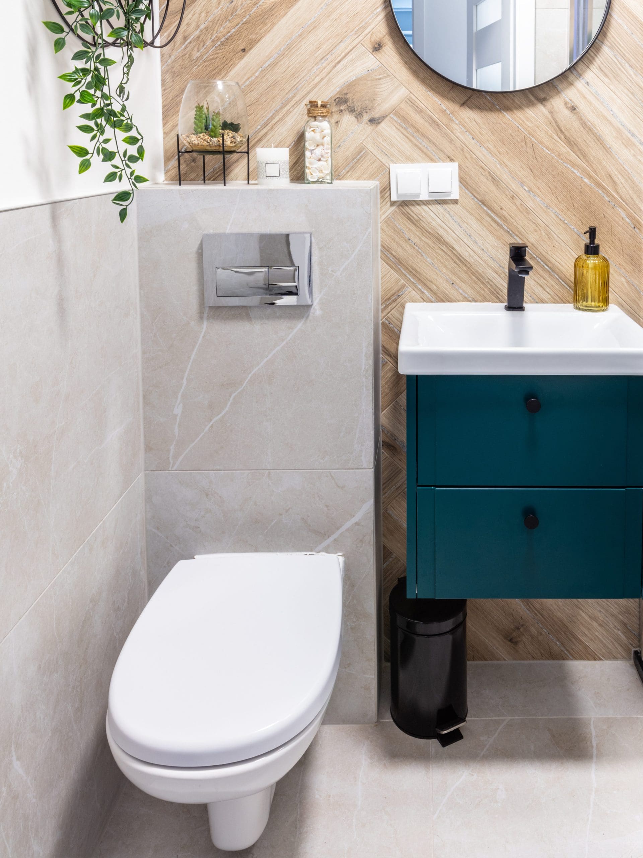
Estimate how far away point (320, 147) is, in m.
1.753
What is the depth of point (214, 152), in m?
1.729
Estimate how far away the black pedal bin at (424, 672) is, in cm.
182.4
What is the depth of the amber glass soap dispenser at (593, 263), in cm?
188.5
